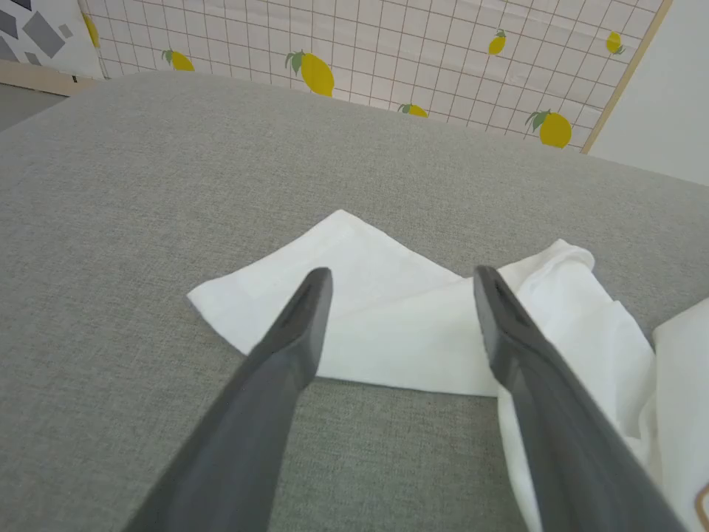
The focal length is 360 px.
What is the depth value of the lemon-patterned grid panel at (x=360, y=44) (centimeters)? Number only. 79.5
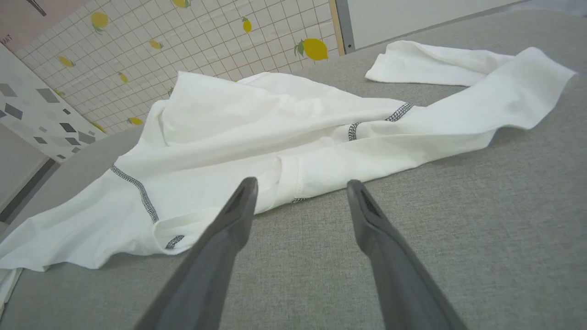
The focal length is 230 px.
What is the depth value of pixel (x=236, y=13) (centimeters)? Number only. 75.7
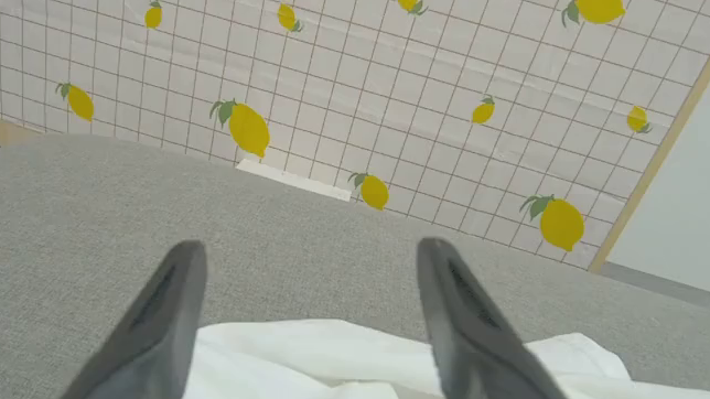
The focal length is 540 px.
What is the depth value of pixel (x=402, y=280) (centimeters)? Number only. 40.9
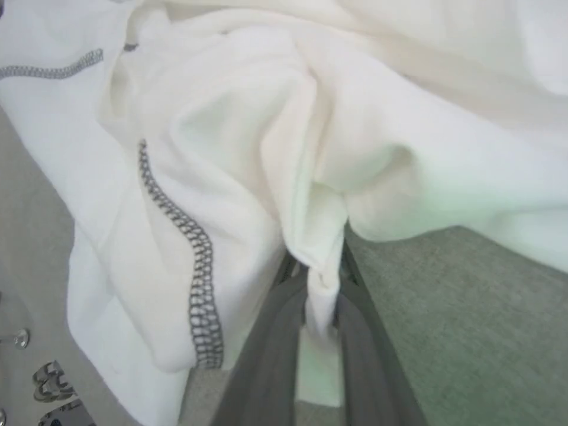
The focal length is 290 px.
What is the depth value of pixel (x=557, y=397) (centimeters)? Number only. 8.5
